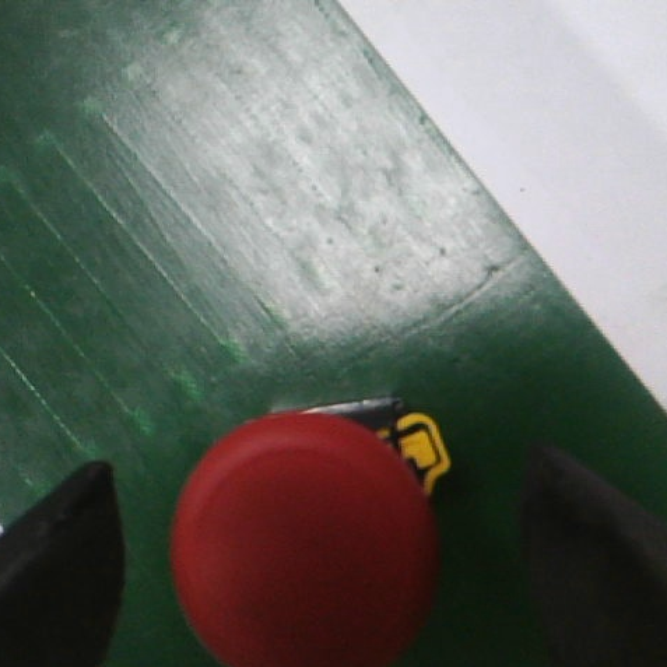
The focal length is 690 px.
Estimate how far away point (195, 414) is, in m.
0.173
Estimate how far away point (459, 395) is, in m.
0.167
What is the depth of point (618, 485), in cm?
16.3
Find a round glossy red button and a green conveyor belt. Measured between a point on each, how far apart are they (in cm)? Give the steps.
Round glossy red button: at (305, 537), depth ≈ 11.7 cm
Green conveyor belt: at (151, 252), depth ≈ 17.6 cm
Offset across the image ≈ 6.7 cm
Depth offset = 17.6 - 11.7 = 5.9 cm
Distance = √(offset across the image² + depth offset²) = √(6.7² + 5.9²) = 8.9 cm
